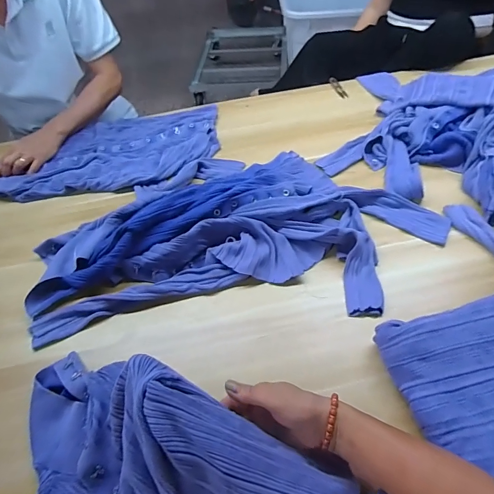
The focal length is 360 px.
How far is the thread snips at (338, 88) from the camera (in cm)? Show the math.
Edges: (330, 77), (345, 98)
Physical span ≈ 7.1 cm
Apparent span = √((345 − 330)² + (98 − 77)²) = 26 px
Depth = focal length × physical span ÷ apparent span = 360 × 7.1 ÷ 26 = 98.3 cm
